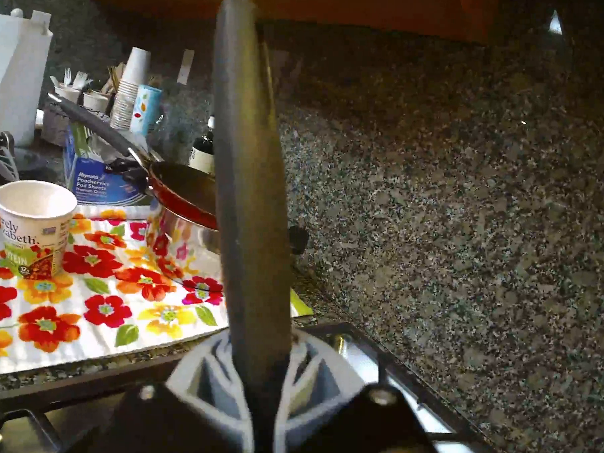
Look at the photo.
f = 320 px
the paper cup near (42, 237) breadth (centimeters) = 7
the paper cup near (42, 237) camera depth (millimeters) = 337
